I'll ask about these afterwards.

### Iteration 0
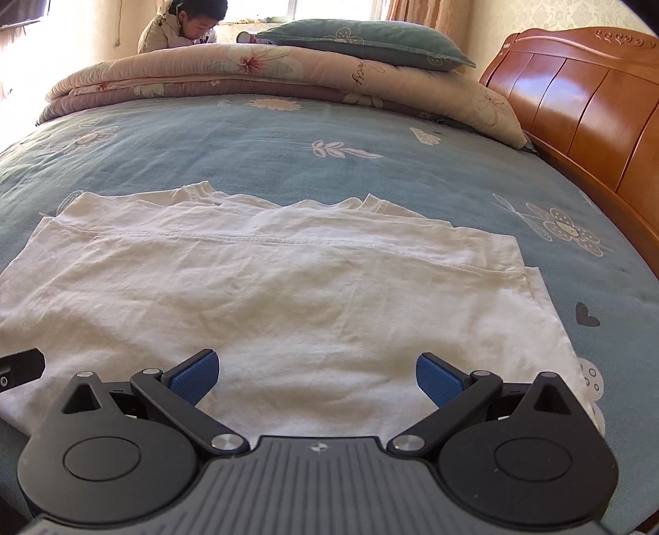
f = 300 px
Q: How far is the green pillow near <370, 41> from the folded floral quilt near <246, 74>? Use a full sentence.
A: A string stretched from the green pillow near <370, 41> to the folded floral quilt near <246, 74> would measure 406 mm.

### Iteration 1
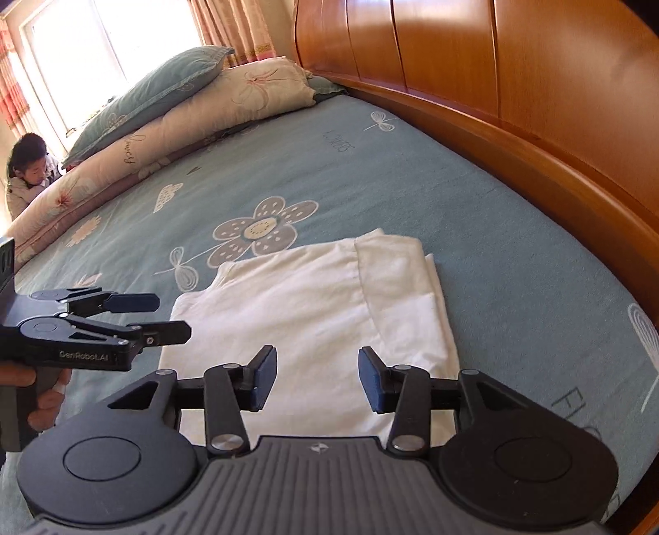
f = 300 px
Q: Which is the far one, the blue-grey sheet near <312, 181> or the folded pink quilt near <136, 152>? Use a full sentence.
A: Between the blue-grey sheet near <312, 181> and the folded pink quilt near <136, 152>, the one lying at greater depth is the folded pink quilt.
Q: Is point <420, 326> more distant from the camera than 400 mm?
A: Nope
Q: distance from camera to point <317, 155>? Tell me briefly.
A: Measured from the camera, point <317, 155> is 495 mm away.
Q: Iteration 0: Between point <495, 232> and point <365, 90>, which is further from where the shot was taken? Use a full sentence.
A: Depth comparison of point <365, 90> and point <495, 232>: the farther is point <365, 90>.
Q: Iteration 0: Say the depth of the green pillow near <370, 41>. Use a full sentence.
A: The estimated depth of the green pillow near <370, 41> from the camera is 743 mm.
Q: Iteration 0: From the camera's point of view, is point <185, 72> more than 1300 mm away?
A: Nope
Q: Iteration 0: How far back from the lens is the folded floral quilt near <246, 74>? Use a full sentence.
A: The range from the camera to the folded floral quilt near <246, 74> is 763 mm.
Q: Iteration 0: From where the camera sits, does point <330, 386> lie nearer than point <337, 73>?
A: Yep
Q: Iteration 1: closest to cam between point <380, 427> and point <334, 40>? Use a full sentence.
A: Looking at point <380, 427> and point <334, 40>, what sits nearer the lens is point <380, 427>.
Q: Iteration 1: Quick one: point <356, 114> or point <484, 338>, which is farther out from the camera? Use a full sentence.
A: Comparing how far point <484, 338> and point <356, 114> are from the camera, the farther is point <356, 114>.
